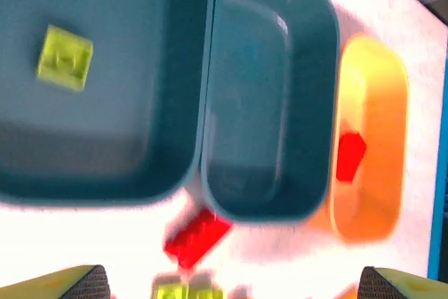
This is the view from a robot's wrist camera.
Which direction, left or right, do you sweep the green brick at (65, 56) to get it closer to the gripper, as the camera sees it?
right

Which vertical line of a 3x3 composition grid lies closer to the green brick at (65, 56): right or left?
left

